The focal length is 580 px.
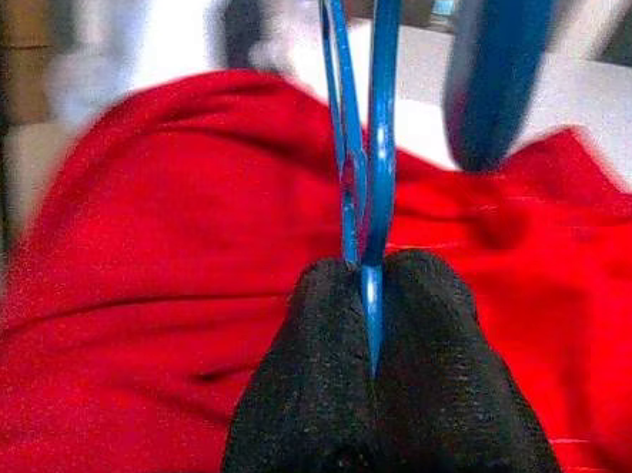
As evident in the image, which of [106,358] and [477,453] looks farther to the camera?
[106,358]

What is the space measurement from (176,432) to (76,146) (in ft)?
0.435

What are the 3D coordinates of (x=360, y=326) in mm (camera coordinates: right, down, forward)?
(6, 12, 76)

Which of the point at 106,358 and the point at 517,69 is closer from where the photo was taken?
the point at 517,69

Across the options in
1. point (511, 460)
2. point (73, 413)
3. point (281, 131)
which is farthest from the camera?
point (281, 131)

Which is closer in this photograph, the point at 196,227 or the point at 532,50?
the point at 532,50

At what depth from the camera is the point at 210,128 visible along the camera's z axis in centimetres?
22.7

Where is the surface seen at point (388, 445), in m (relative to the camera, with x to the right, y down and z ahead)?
(0.008, 0.023, 0.065)

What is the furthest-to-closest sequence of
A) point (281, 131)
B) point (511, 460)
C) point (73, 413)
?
1. point (281, 131)
2. point (73, 413)
3. point (511, 460)

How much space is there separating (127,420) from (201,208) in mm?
82

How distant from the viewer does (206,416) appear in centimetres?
17.4

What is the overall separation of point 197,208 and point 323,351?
15.8cm

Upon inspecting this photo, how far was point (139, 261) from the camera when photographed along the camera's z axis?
8.02 inches

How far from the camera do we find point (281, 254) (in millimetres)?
215

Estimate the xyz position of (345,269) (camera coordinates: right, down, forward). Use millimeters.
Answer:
(5, 5, 90)

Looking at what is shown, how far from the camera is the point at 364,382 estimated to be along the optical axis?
66 mm

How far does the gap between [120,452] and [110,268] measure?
65 mm

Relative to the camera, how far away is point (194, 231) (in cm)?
21.3

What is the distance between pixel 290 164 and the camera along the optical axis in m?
0.235

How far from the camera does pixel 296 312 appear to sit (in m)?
0.080

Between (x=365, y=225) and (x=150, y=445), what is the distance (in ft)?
0.362

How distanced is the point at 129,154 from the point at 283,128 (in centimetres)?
6.2

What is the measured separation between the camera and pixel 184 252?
0.208m
